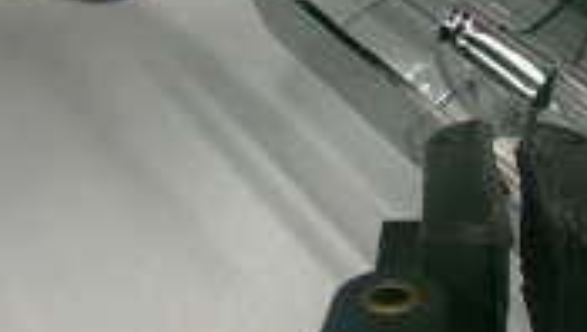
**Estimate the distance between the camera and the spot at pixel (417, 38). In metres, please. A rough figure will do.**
0.20 meters or so.

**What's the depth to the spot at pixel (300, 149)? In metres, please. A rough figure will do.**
That's 0.19 meters.

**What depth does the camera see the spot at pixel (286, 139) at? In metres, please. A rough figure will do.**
It's roughly 0.19 meters from the lens.

